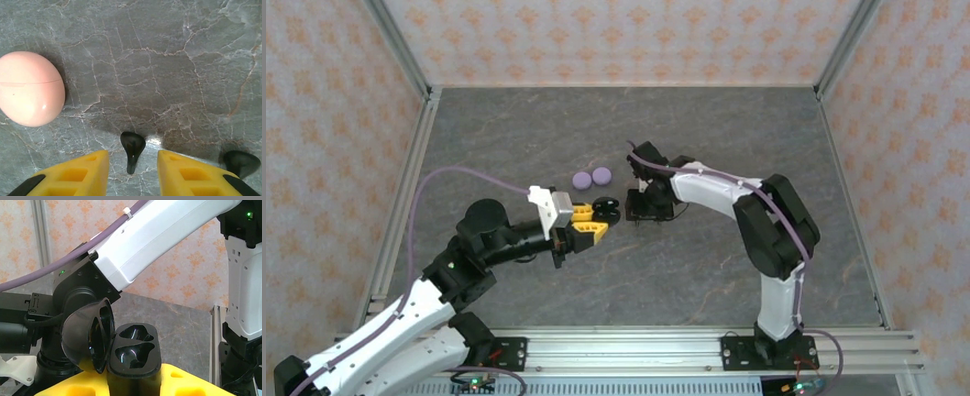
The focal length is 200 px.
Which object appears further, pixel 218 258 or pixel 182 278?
pixel 182 278

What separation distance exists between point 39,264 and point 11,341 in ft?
2.456

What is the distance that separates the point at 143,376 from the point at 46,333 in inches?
8.52

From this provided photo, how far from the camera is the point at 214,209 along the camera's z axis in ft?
0.722

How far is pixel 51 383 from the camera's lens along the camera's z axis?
263 millimetres

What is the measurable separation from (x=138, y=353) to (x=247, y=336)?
0.361 m

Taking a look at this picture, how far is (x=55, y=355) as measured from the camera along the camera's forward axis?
9.91 inches

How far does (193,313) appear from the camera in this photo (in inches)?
26.97

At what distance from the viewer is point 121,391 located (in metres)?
0.068

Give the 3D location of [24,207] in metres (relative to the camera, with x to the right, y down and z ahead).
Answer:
(-0.395, -0.335, 0.755)

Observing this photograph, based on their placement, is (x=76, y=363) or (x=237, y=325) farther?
(x=237, y=325)

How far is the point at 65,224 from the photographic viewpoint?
801 mm

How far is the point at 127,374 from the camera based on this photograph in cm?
6.6

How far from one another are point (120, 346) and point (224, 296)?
72.1cm

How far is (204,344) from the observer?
55.2cm

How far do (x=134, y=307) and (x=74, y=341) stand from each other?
24.52 inches

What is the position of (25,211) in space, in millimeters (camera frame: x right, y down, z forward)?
(-394, -323, 761)

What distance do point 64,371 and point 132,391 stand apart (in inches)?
8.72

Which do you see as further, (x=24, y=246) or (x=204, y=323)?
(x=24, y=246)

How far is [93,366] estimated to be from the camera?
0.219ft

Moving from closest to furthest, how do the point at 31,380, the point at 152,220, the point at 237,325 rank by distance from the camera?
the point at 152,220 < the point at 31,380 < the point at 237,325

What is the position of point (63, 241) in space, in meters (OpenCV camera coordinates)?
(-0.276, -0.234, 0.838)

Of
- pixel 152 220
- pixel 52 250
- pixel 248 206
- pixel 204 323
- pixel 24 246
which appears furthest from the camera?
pixel 52 250
